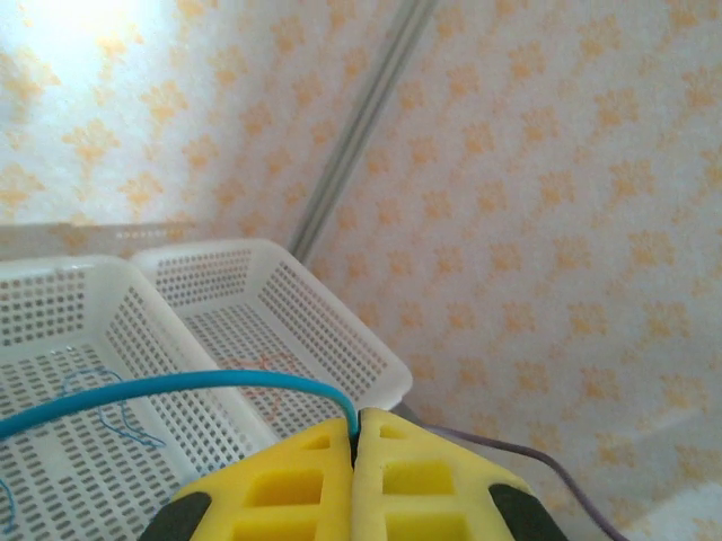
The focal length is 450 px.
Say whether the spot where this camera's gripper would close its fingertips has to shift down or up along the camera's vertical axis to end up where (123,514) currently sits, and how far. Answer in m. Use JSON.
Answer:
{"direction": "down", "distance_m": 0.193}

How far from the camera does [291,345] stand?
71.1 centimetres

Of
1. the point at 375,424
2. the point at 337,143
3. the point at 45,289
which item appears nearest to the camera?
the point at 375,424

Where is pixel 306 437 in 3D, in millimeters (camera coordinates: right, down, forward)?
(-9, 30, 79)

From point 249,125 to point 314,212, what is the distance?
25.0 centimetres

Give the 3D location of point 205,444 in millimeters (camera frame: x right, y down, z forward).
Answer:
(-155, 180, 458)

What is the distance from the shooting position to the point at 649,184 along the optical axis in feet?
1.824

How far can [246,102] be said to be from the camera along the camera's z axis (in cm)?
61.4

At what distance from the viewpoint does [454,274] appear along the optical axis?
0.730 meters

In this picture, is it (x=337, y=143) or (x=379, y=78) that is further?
(x=337, y=143)

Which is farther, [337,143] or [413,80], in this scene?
[337,143]

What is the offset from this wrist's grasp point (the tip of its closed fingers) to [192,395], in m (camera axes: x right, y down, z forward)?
(-0.175, 0.097, 0.377)

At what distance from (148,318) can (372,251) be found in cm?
42.3

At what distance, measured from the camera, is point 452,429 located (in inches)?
29.78

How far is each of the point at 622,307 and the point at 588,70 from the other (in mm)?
317

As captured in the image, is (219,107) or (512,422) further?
(512,422)

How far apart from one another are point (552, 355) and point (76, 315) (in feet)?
2.098

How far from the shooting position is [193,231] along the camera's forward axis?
702 millimetres

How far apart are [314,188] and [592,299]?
0.506 m

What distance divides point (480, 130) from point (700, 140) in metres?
0.273

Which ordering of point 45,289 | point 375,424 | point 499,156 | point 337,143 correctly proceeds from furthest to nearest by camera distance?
point 337,143, point 499,156, point 45,289, point 375,424

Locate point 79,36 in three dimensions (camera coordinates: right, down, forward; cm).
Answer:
(-27.2, -23.2, 43.3)

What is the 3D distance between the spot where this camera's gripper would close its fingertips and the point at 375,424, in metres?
0.012

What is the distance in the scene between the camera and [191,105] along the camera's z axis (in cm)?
56.1

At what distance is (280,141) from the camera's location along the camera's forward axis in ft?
2.311

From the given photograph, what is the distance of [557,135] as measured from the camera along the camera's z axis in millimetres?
610

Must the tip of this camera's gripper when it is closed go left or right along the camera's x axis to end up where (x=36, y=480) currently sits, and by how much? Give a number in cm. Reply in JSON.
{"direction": "left", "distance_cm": 29.3}
